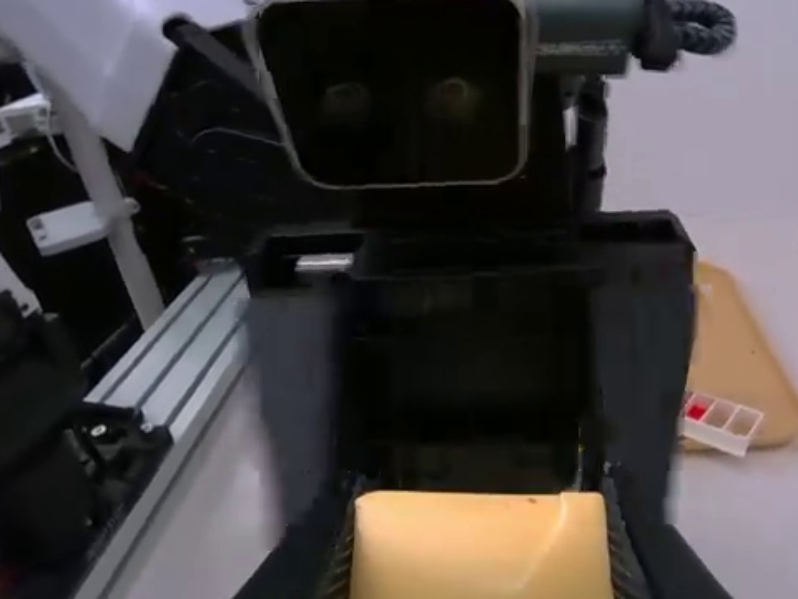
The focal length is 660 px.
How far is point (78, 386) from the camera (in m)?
0.391
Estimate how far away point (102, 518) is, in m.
0.434
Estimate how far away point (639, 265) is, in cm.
12.8
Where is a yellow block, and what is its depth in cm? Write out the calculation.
Location: (469, 574)
Opposite edges: (351, 574), (609, 574)
Size in the image = 609 - 351 = 258 px
Physical size ~ 2.6 cm
Depth = focal length * physical size / size in the image = 660 * 2.6 / 258 = 6.7 cm
